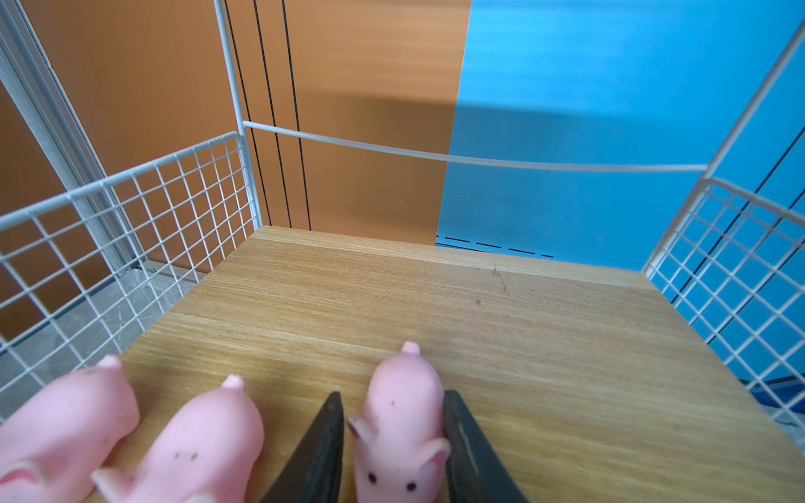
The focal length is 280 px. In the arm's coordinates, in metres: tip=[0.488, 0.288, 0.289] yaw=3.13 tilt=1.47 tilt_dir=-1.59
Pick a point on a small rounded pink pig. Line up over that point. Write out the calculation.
Small rounded pink pig: at (401, 447)
Spot straight below the gripper: (389, 404)
Error right in the image ≈ 0.003 m
Error up in the image ≈ -0.015 m
Image right, in the arm's axes = (cos(yaw), sin(yaw)) = (cos(3.13), sin(3.13)) = (-1.000, 0.012)
Image up, in the arm's axes = (-sin(yaw), cos(yaw)) = (-0.012, -1.000)
Move = error right * image right + error up * image up = 0.003 * (-1.000, 0.012) + (-0.015) * (-0.012, -1.000) = (-0.003, 0.015) m
Goal = tip + move = (0.488, 0.288) + (-0.003, 0.015) = (0.485, 0.303) m
Length of the move = sqrt((-0.003)^2 + 0.015^2) = 0.015 m
Lined up already (within 0.02 m)? 0.015 < 0.02, so yes
